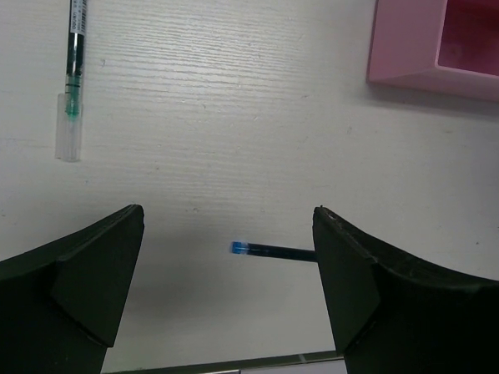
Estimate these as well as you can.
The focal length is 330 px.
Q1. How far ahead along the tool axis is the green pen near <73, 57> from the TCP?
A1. Around 113 millimeters.

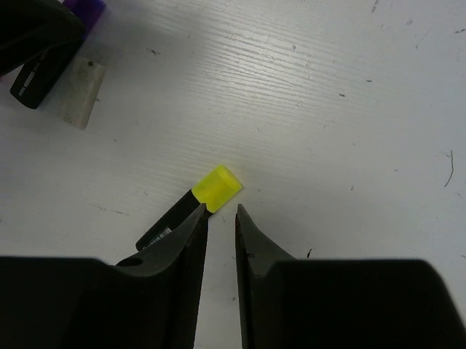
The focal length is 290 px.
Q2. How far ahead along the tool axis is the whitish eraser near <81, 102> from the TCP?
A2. Around 107 millimeters.

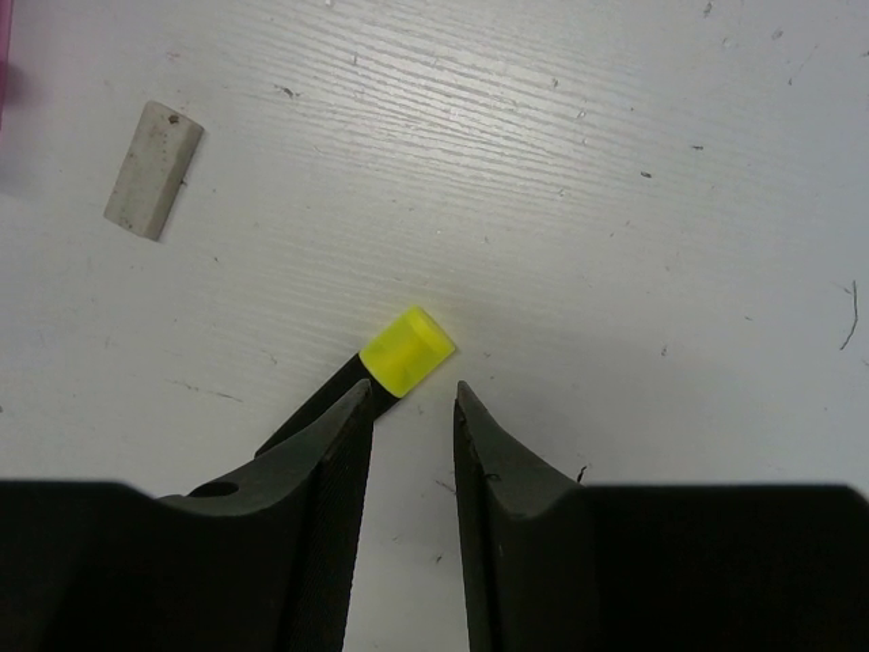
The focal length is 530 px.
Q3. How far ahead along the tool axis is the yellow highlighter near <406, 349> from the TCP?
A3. Around 55 millimeters.

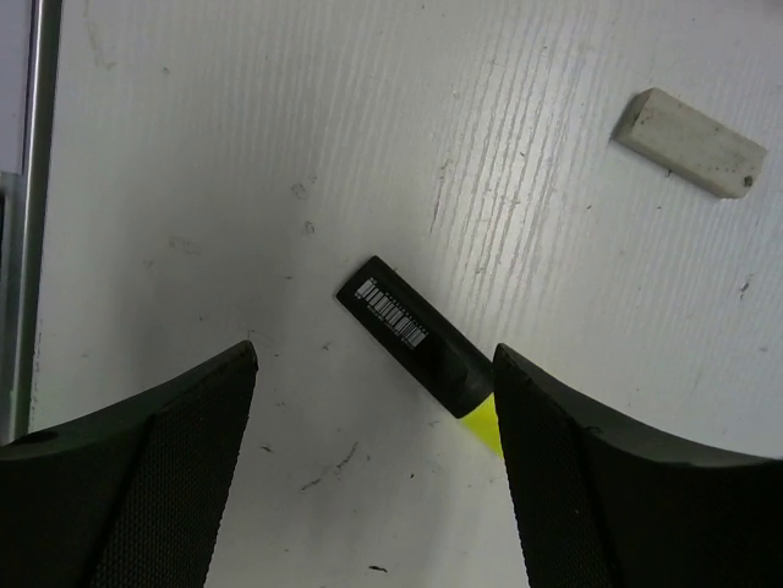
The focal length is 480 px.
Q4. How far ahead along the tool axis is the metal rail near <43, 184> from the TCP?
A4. Around 77 millimeters.

